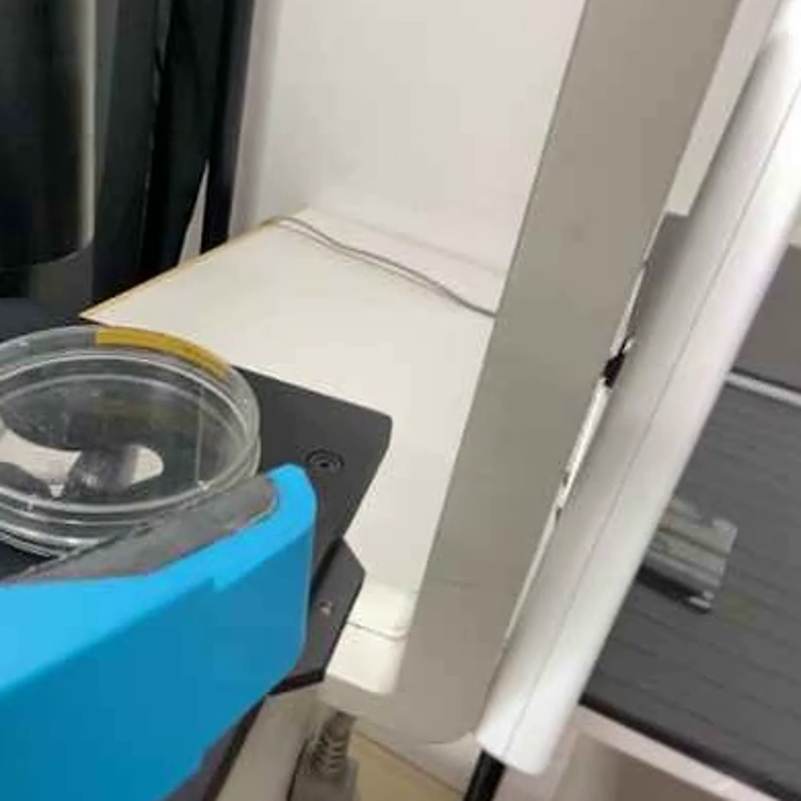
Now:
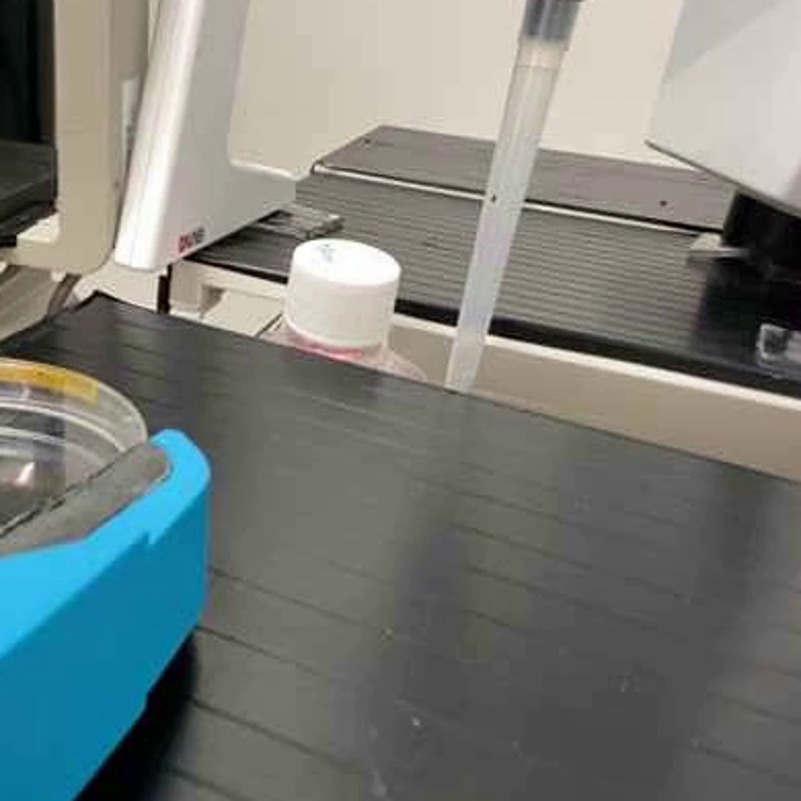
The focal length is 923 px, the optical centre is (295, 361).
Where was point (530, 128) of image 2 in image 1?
out of view
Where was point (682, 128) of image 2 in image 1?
out of view
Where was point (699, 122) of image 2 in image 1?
out of view
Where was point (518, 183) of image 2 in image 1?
out of view
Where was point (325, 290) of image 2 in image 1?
out of view
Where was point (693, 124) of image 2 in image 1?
out of view
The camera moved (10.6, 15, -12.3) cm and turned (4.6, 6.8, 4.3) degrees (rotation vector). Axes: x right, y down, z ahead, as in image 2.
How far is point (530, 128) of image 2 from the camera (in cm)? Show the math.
In image 1: out of view, so can't triangulate
Depth: about 33.4 cm
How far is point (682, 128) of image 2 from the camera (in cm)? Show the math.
In image 1: out of view, so can't triangulate
Depth: about 56.7 cm
